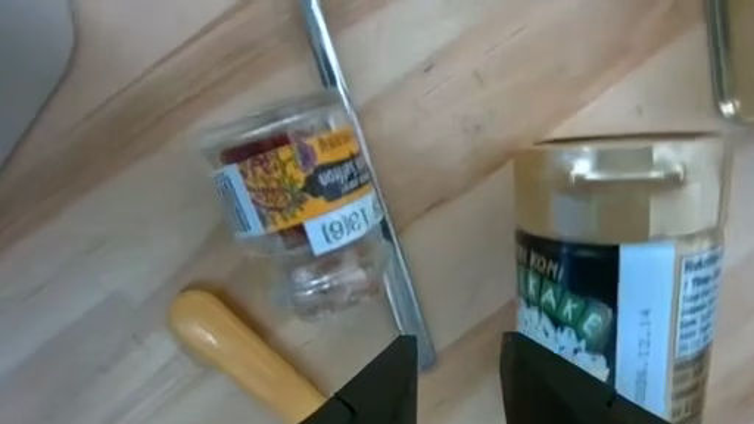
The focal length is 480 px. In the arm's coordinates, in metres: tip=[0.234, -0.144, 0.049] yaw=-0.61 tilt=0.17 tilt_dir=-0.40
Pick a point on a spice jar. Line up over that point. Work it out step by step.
Spice jar: pixel (292, 181)
Where the gripper would land: (415, 269)
Offset right in the image ≈ -0.037 m
Offset up in the image ≈ 0.037 m
Image right, in the arm's axes = (cos(yaw), sin(yaw)) = (cos(-0.61), sin(-0.61)) = (0.820, -0.573)
Image up, in the arm's axes = (-sin(yaw), cos(yaw)) = (0.573, 0.820)
Move = offset right × image right + offset up × image up = -0.037 × (0.820, -0.573) + 0.037 × (0.573, 0.820) = (-0.009, 0.052) m
New position = tip + move = (0.234, -0.144) + (-0.009, 0.052) = (0.225, -0.092) m
Length of the move = √((-0.009)² + 0.052²) = 0.053 m
Lined up before the move (within 0.02 m)? 0.053 ≥ 0.02, so no
